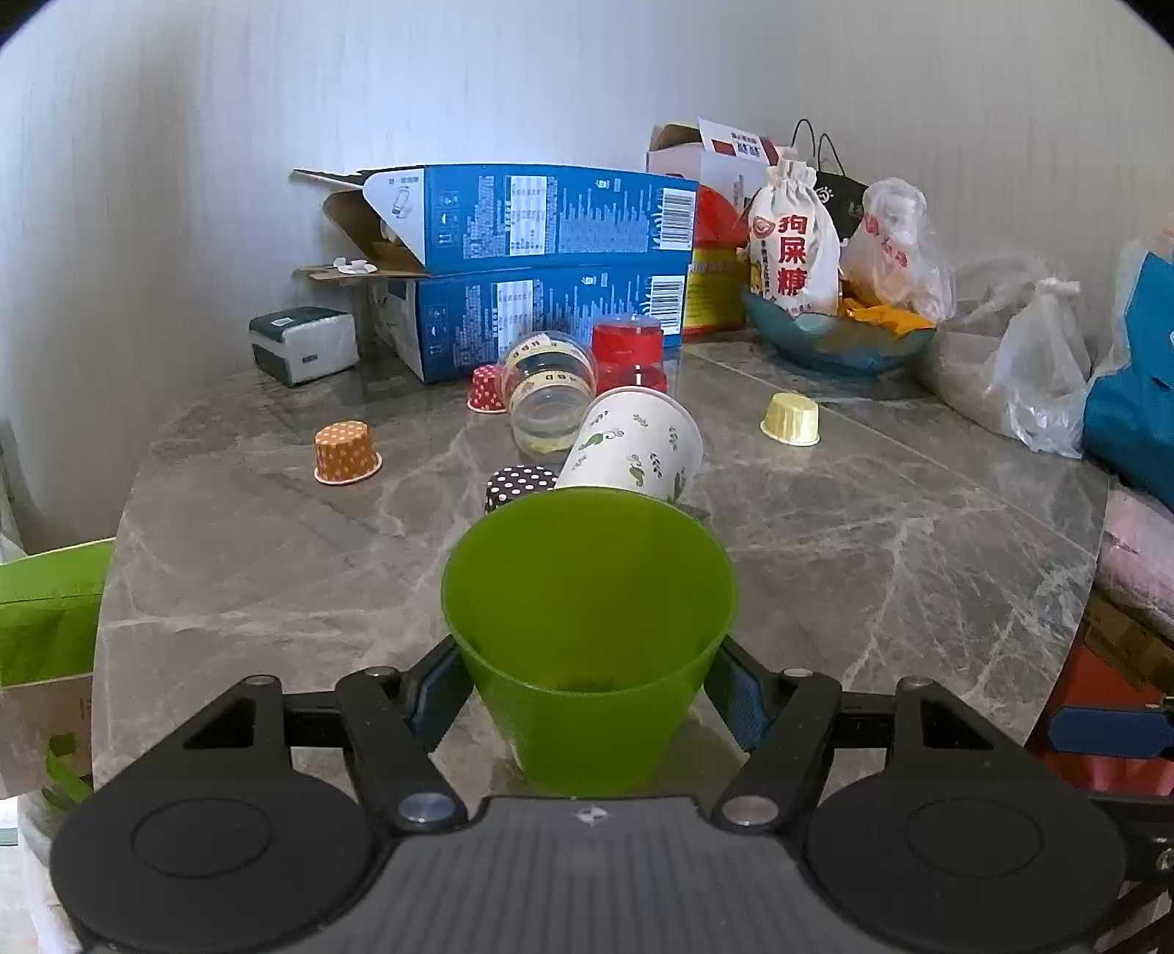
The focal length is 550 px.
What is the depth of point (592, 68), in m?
0.64
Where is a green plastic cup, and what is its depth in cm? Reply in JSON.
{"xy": [588, 604], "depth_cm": 17.0}
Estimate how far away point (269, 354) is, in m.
0.53
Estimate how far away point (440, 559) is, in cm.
28.3
